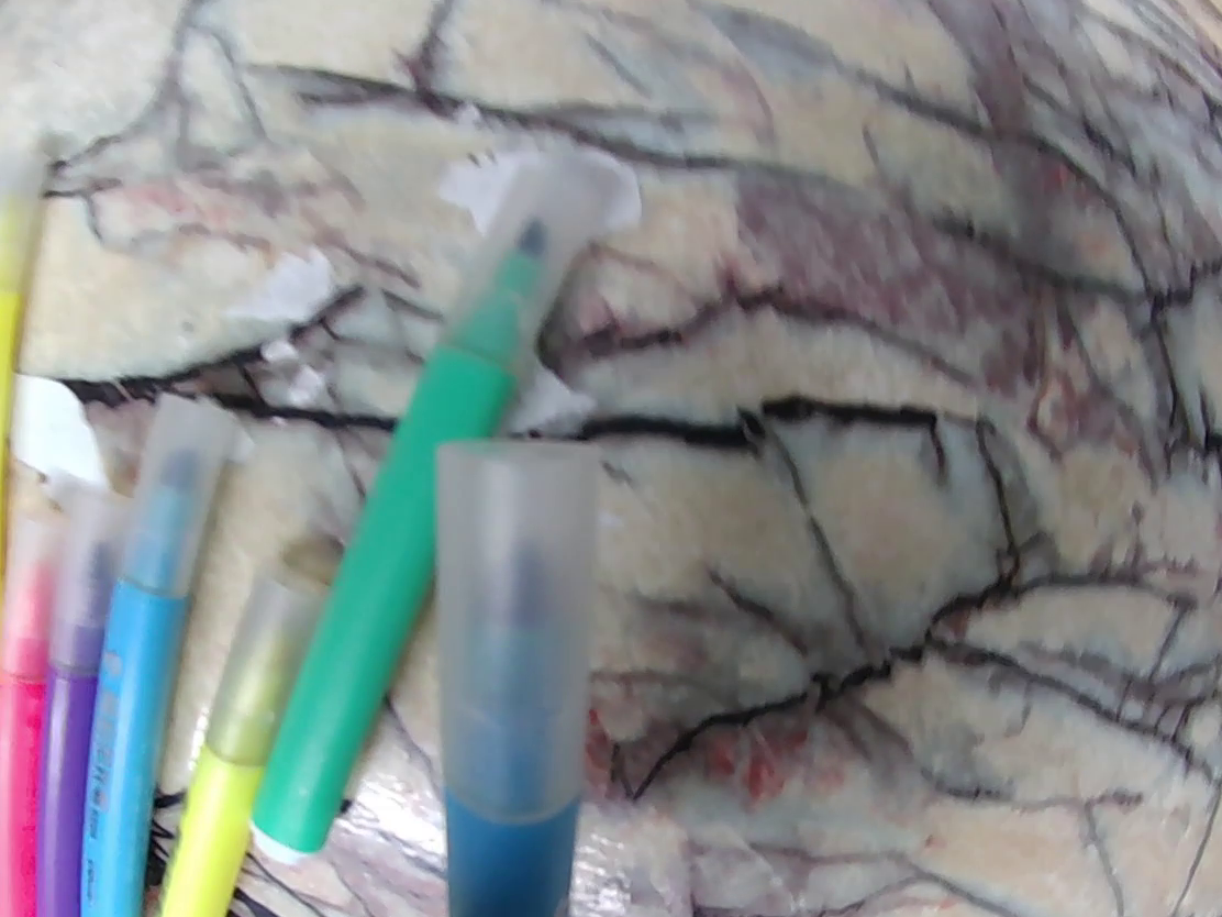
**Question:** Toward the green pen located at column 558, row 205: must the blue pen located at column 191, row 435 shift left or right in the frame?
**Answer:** right

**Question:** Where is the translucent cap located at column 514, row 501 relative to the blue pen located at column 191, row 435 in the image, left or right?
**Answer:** right

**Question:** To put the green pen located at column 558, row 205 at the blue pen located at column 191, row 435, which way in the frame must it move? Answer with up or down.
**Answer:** down

